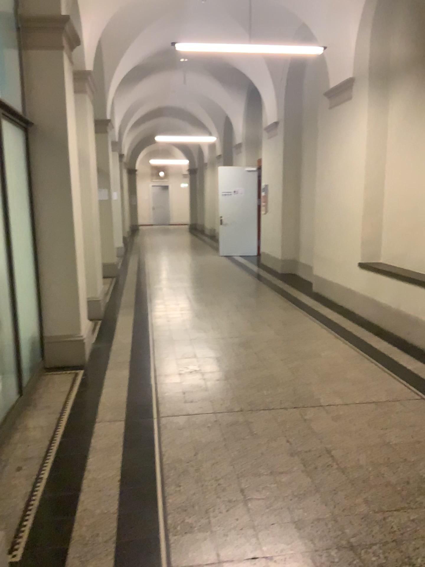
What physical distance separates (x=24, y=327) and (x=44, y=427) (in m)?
0.78

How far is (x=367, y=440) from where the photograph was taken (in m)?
2.97

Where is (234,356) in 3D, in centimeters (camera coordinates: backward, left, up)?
(-452, -22, -76)

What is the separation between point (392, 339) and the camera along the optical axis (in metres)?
4.86

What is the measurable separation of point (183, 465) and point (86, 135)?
3.47 metres

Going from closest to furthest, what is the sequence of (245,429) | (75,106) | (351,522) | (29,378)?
(351,522), (245,429), (29,378), (75,106)

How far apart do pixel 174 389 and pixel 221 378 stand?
436mm

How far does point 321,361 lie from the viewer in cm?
439

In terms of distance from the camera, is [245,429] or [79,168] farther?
[79,168]

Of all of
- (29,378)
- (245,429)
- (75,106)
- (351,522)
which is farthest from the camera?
(75,106)

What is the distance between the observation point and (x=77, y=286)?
4527mm

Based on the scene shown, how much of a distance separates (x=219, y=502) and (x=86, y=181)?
11.4 ft

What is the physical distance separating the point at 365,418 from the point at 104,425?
5.89 ft

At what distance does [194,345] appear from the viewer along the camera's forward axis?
4801 mm

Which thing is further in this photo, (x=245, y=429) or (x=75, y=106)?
(x=75, y=106)

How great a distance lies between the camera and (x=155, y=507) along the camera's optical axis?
7.75ft

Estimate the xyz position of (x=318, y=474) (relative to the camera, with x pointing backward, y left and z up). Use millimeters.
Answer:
(-2625, -594, -1090)

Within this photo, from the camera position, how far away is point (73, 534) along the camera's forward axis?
2.19 metres

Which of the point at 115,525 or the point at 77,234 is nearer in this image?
the point at 115,525

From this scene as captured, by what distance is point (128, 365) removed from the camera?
14.2 feet

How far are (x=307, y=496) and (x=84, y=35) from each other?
4803 millimetres

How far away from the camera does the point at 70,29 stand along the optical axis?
4.08 m

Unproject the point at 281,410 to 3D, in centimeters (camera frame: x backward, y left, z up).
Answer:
(-343, -50, -96)
